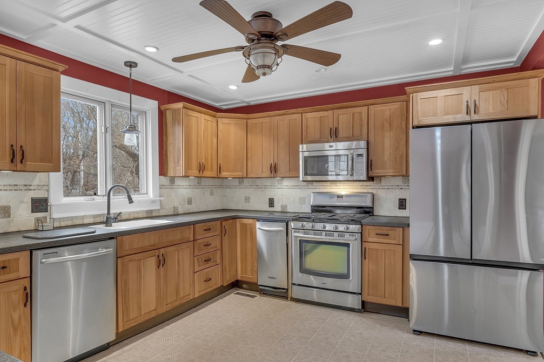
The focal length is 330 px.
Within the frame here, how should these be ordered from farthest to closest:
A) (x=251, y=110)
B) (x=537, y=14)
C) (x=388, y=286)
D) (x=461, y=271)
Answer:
1. (x=251, y=110)
2. (x=388, y=286)
3. (x=461, y=271)
4. (x=537, y=14)

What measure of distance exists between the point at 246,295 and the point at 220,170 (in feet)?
5.47

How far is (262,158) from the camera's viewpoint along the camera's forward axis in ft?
14.7

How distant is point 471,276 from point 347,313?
1.26 meters

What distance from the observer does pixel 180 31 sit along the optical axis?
2651 millimetres

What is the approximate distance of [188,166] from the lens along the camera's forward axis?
13.1 ft

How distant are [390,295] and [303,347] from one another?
115cm

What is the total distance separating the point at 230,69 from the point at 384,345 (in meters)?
3.01

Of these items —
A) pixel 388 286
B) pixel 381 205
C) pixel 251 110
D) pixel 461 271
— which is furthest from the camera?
pixel 251 110

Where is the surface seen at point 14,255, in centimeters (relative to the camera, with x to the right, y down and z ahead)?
(-166, 48, 211)

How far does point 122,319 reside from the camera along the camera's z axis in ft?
9.09

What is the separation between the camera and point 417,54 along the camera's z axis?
3.12 m

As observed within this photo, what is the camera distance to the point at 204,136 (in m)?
4.25

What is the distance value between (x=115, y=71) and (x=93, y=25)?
39.7 inches

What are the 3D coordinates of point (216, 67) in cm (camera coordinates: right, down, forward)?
(-57, -118, 340)

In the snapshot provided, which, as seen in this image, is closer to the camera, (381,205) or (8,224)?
(8,224)

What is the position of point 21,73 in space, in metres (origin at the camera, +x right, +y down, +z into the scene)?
(-1.84, -0.79, 2.40)

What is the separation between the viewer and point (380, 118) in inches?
147

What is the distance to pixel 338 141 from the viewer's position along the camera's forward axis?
3972 mm

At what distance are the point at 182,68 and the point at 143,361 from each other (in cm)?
272

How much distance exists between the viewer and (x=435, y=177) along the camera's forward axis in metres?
2.91

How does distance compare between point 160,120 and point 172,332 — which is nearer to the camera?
point 172,332

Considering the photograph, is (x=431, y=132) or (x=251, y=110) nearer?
(x=431, y=132)
